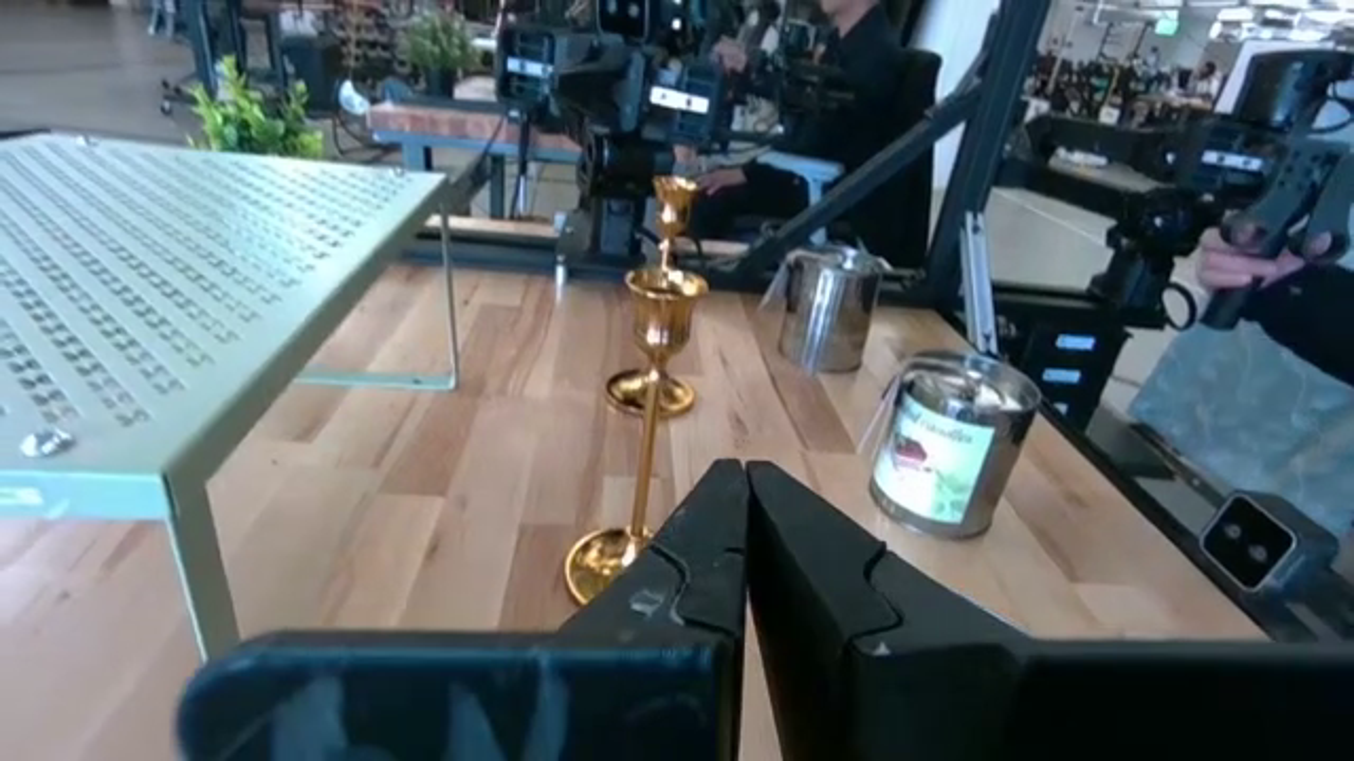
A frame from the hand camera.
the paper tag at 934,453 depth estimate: 0.39 m.
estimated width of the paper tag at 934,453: 0.05 m.
